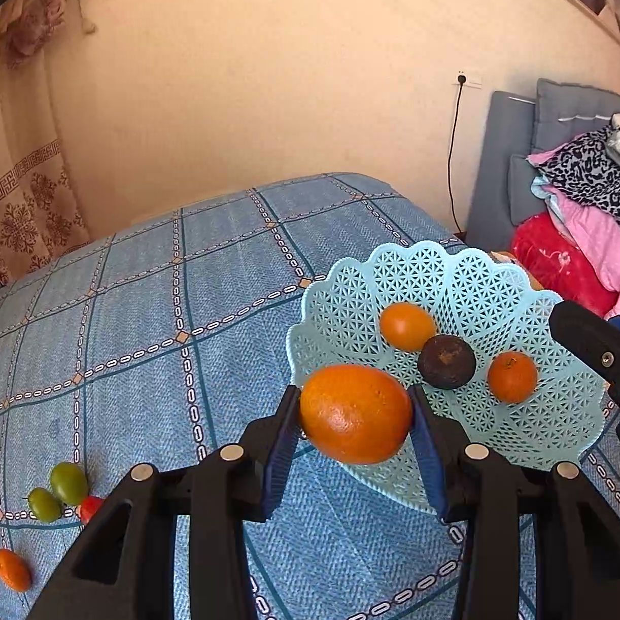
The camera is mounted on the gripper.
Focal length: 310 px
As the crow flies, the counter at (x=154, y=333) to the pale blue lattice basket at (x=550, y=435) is 13.2 inches.
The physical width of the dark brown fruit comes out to 1.7 inches.
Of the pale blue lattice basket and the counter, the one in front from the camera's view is the pale blue lattice basket.
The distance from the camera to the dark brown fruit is 8.1 inches.
